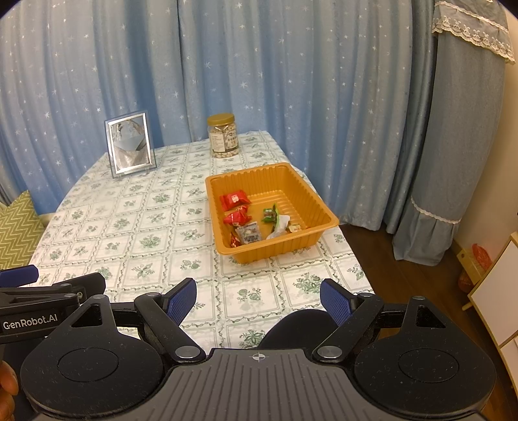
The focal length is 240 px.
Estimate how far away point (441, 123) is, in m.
0.842
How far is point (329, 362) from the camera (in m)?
0.054
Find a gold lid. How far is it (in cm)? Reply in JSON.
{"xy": [221, 119], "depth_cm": 74.5}
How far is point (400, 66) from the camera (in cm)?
88.0
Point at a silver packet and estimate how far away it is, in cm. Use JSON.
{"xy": [248, 233], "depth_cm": 47.1}
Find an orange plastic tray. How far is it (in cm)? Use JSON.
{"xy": [310, 197], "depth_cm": 48.8}
